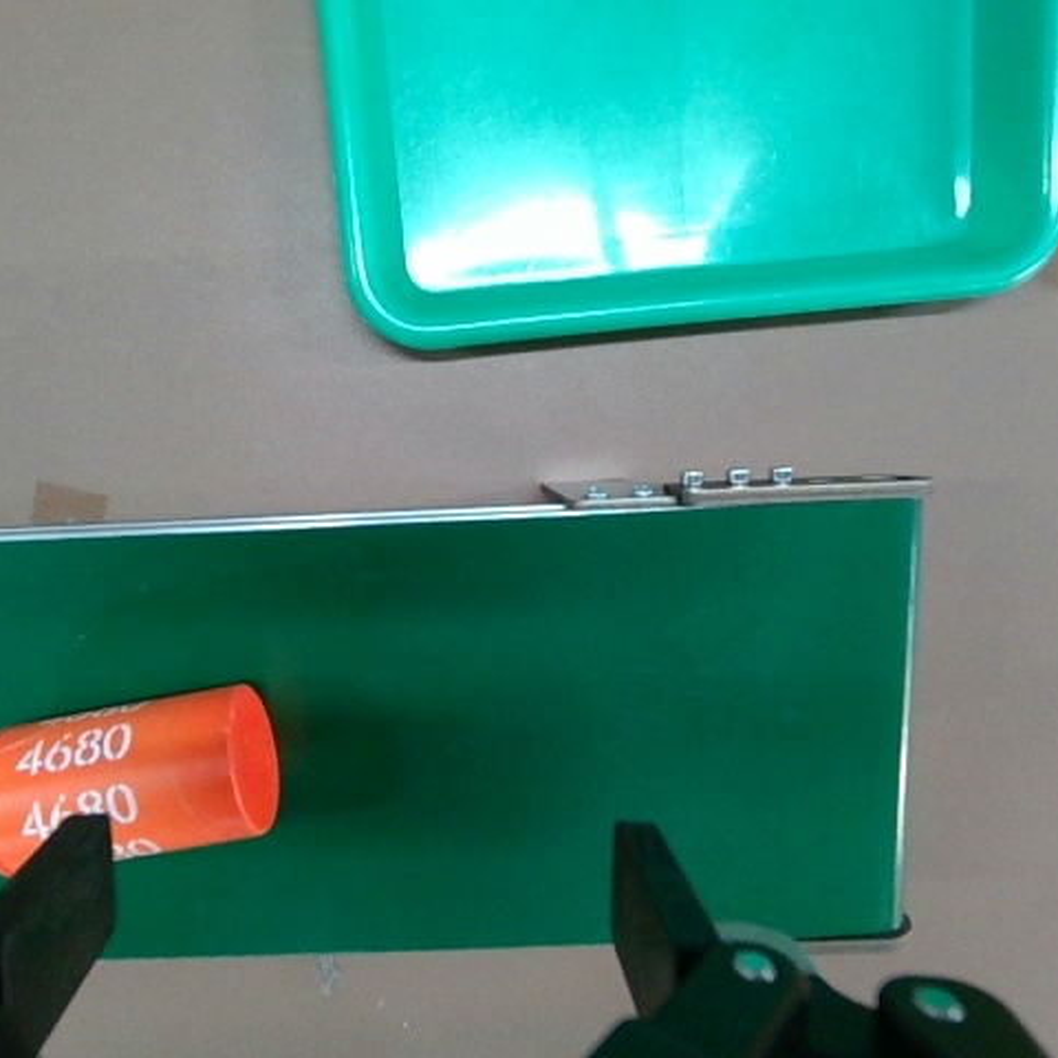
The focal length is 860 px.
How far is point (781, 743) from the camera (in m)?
0.278
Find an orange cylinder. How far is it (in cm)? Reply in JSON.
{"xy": [179, 770], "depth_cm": 24.5}
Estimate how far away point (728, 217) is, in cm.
31.7
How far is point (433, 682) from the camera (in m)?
0.275
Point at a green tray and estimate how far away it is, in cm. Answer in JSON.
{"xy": [560, 166], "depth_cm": 31.6}
